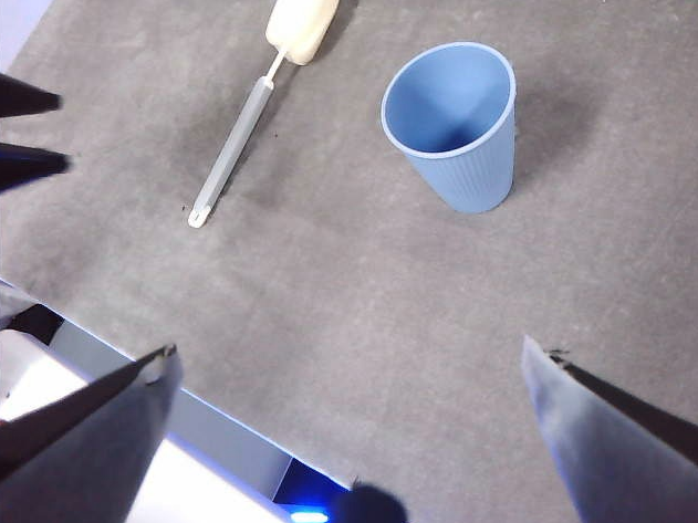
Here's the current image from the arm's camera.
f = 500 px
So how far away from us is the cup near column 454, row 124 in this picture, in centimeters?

37.7cm

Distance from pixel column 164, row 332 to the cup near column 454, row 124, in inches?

12.5in

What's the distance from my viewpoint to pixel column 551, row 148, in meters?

0.379m

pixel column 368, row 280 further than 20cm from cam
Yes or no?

Yes

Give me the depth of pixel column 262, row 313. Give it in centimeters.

43.3cm

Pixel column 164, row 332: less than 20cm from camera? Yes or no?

No

